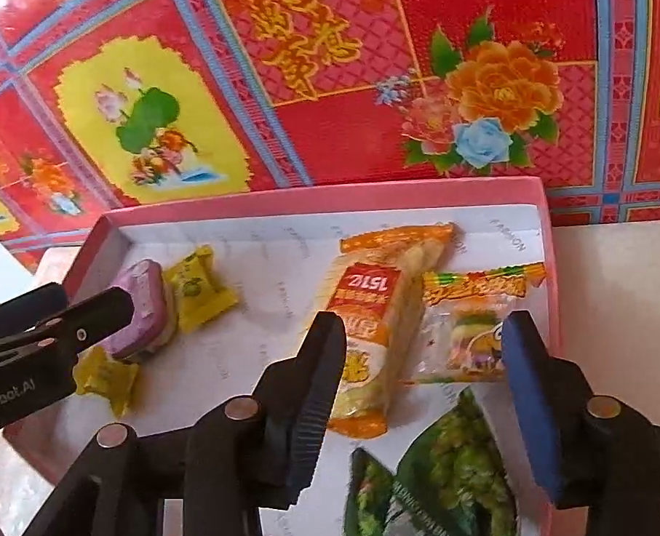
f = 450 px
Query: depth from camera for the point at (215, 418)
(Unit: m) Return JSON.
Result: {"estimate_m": 0.082}
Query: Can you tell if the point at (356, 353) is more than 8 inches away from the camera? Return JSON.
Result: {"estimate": false}
